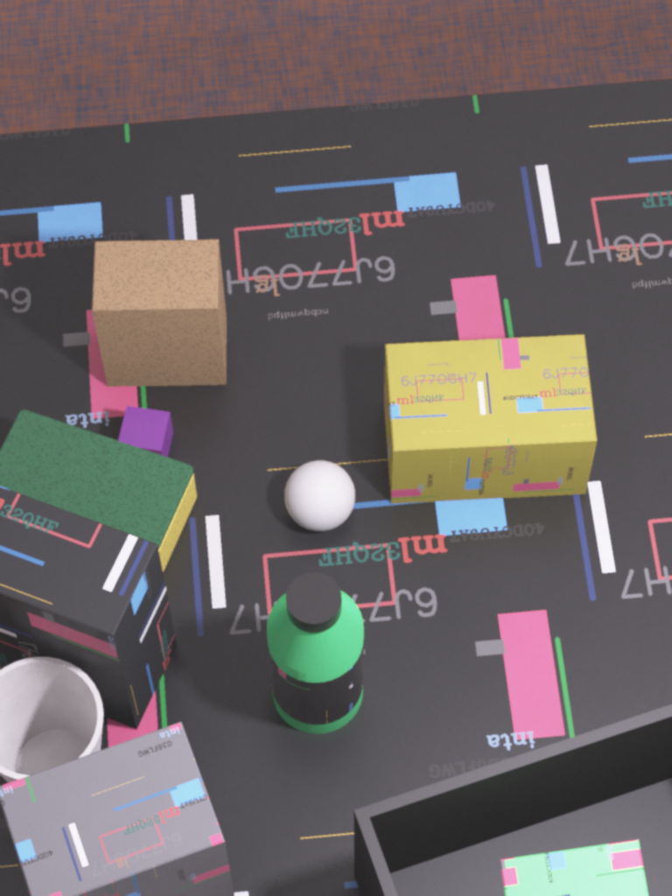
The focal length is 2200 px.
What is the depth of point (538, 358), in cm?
131.8
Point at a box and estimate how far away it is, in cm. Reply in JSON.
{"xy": [160, 312], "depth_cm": 131.4}
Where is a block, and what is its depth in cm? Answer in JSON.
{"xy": [147, 430], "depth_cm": 135.0}
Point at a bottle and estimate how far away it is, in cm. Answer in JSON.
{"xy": [316, 654], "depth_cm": 119.4}
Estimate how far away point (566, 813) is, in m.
1.260
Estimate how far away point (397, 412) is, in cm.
130.2
